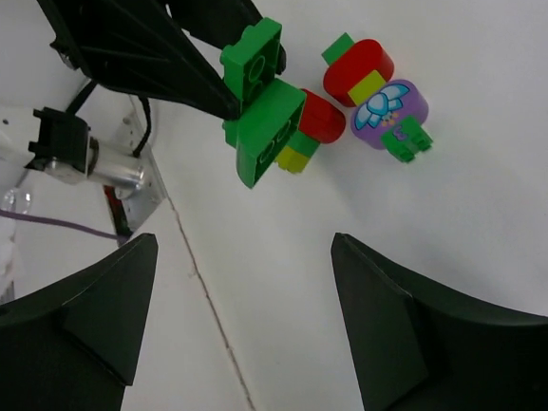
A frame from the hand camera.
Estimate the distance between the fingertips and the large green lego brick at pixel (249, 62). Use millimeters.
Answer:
Around 77 mm, I'd say.
